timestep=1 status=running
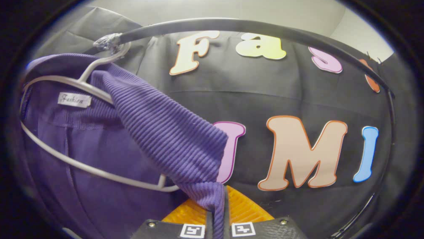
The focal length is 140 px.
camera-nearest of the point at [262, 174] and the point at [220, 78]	the point at [262, 174]
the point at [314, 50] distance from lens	17.9 in
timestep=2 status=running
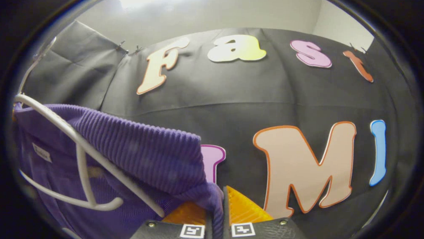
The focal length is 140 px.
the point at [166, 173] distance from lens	3.7 in
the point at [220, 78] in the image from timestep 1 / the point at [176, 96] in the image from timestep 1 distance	8.4 in
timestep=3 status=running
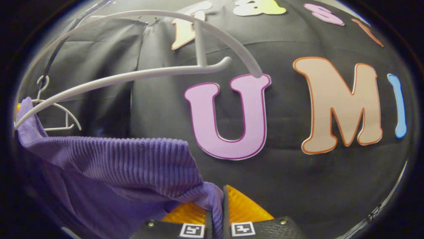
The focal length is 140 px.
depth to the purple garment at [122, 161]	3.3 in
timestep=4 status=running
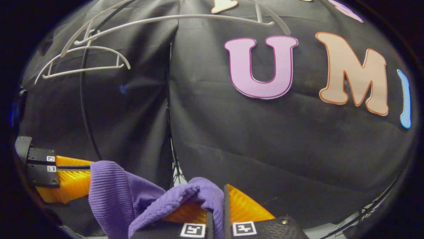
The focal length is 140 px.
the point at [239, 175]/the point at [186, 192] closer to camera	the point at [186, 192]
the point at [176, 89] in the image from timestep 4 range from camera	26.9 in
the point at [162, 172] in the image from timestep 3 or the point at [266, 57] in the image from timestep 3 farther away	the point at [266, 57] in the image from timestep 3
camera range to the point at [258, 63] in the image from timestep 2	17.1 in
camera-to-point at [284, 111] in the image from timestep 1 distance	16.9 in
